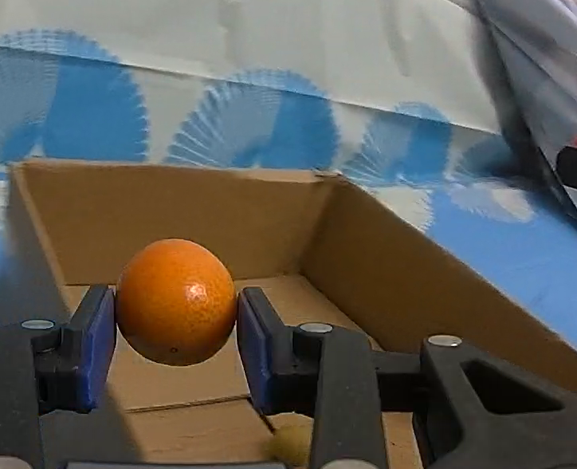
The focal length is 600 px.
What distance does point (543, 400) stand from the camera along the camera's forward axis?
0.272 feet

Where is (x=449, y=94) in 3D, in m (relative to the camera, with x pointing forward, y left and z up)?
(1.005, -0.289, 0.237)

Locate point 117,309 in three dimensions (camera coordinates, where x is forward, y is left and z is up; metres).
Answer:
(0.149, 0.044, -0.020)

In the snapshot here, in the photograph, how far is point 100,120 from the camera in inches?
25.15

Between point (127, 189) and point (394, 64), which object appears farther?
point (394, 64)

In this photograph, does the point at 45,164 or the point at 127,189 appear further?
the point at 127,189

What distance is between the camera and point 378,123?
91.4 centimetres

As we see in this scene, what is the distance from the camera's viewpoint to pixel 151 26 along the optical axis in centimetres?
64.3

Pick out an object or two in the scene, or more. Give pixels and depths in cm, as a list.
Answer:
- firm orange (174, 300): 14.4 cm

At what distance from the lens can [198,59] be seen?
2.276ft

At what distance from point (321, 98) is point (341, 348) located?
751 mm

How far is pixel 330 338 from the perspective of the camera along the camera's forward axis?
0.106 metres

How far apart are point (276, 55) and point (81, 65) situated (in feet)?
0.886

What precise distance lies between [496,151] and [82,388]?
3.764ft

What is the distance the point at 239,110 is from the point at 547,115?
2.153ft

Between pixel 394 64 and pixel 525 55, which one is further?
pixel 525 55

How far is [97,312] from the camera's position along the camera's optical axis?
123mm

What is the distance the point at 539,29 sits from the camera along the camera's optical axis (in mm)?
982
